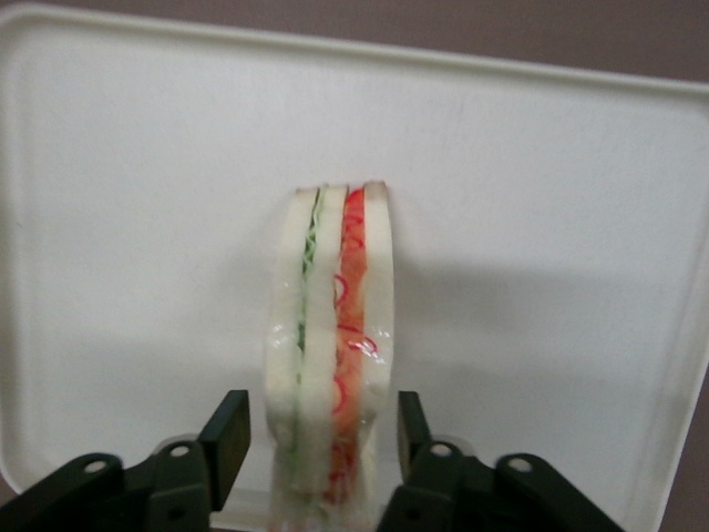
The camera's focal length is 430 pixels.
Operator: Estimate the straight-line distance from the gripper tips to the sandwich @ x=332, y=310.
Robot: About 3.8 cm straight-line.
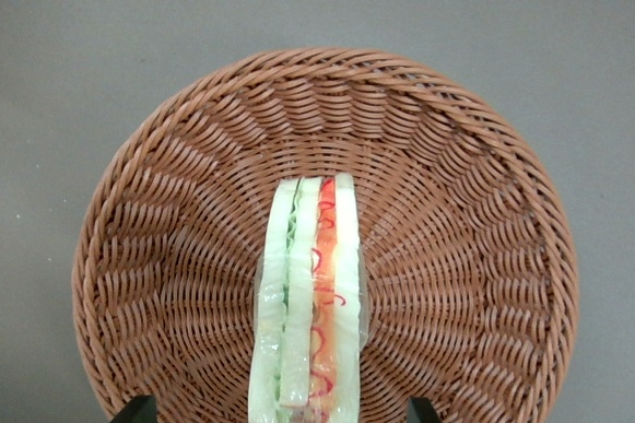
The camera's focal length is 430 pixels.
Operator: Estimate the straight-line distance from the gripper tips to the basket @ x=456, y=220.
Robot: About 17.4 cm straight-line.
